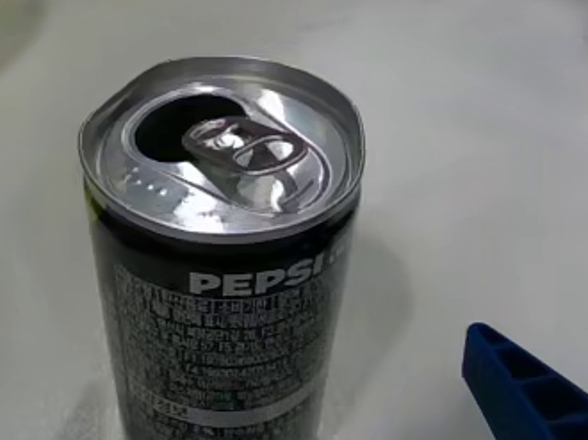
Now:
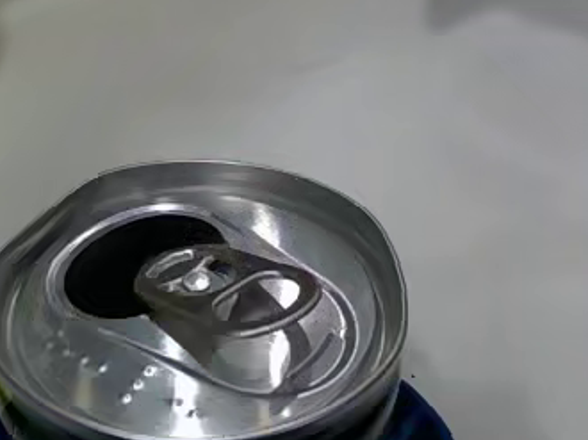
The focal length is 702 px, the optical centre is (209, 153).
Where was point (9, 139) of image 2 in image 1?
[56, 85]
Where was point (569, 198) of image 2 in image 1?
[544, 133]
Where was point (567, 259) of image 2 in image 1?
[539, 180]
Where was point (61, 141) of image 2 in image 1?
[102, 86]
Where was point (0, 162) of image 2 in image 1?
[50, 103]
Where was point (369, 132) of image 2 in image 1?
[371, 80]
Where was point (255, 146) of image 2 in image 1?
hidden
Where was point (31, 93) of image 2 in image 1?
[73, 47]
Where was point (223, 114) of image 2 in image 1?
hidden
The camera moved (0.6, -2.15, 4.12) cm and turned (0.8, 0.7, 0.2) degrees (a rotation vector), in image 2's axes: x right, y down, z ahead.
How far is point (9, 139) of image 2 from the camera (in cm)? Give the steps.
Match in image 1: (56, 85)
Lens distortion: small
Without the rotation = (56, 85) rotated by (-0.8, -0.7, -0.2) degrees = (47, 95)
Parallax in y = 95 - 139 = -44 px
Pixels from centre = 95 - 153 = -58 px
Depth = (focal length * move down - pixels from centre * move ahead) / parallax = (702 * (-2.15) - (-58) * 4.12) / (-44) = (-1509.3 - (-238.96)) / (-44) = -1270.34 / (-44) = 28.9 cm
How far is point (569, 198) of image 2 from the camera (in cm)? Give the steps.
Match in image 1: (544, 133)
Lens distortion: small
Without the rotation = (544, 133) rotated by (-0.8, -0.7, -0.2) degrees = (533, 142)
Parallax in y = 142 - 198 = -56 px
Pixels from centre = 142 - 153 = -11 px
Depth = (focal length * move down - pixels from centre * move ahead) / parallax = (702 * (-2.15) - (-11) * 4.12) / (-56) = (-1509.3 - (-45.32)) / (-56) = -1463.98 / (-56) = 26.1 cm
